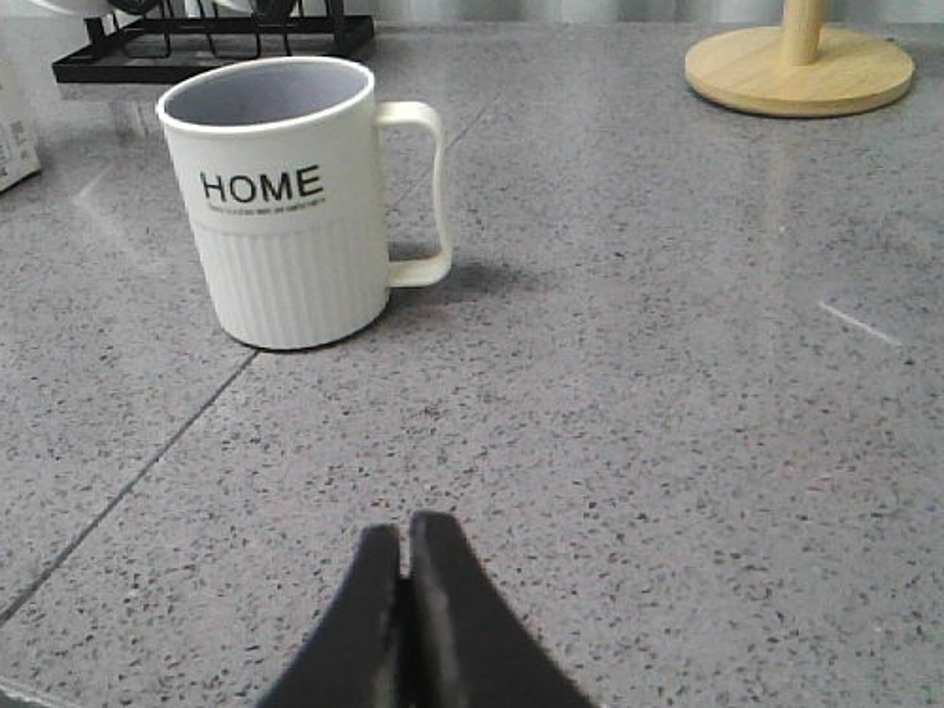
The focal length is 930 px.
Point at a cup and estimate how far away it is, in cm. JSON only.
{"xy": [272, 138], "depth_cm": 32.3}
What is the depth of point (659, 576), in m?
0.265
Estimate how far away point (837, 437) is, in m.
0.306
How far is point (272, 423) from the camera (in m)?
0.340
